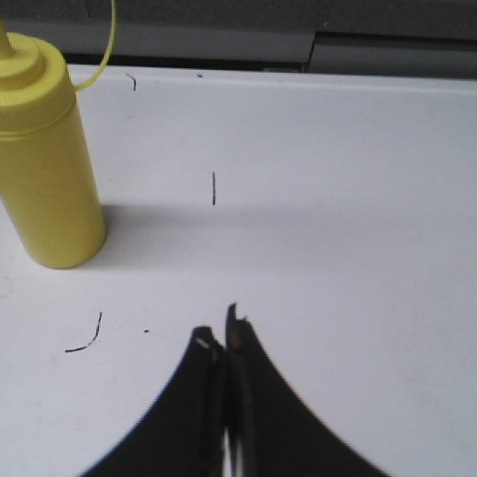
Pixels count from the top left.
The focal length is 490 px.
Input: Please find the distance between the bottle at x=10, y=82 and the gripper's fingertips.
A. 20 cm B. 14 cm
Output: A
